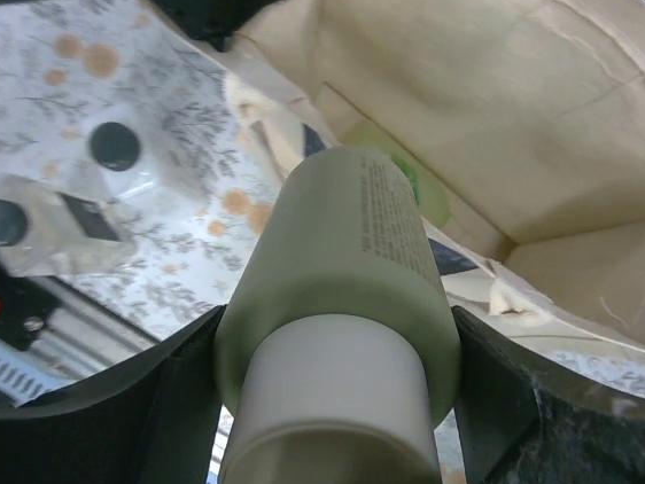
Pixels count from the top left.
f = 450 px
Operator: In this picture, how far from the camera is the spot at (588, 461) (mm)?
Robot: 60 millimetres
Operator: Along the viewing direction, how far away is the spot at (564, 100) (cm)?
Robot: 32.6 centimetres
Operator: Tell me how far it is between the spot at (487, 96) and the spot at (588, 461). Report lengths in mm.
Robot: 360 millimetres
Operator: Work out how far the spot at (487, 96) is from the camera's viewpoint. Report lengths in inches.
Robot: 14.6 inches
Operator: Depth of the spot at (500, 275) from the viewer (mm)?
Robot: 246 millimetres
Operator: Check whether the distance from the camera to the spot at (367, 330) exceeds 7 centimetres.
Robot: yes
